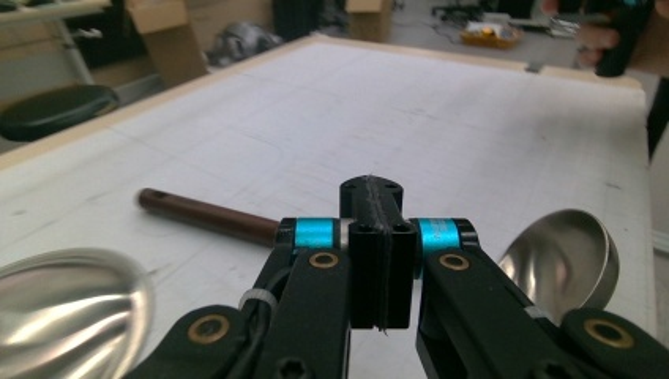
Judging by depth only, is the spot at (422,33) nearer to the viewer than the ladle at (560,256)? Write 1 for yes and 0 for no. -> 0
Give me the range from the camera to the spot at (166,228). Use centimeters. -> I'd estimate 25.2cm.
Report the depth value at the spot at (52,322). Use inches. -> That's 7.2in.
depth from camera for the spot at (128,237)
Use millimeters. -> 246mm, roughly.
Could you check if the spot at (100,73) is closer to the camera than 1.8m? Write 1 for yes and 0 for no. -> 0
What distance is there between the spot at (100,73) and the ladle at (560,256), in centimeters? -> I get 279.8cm.
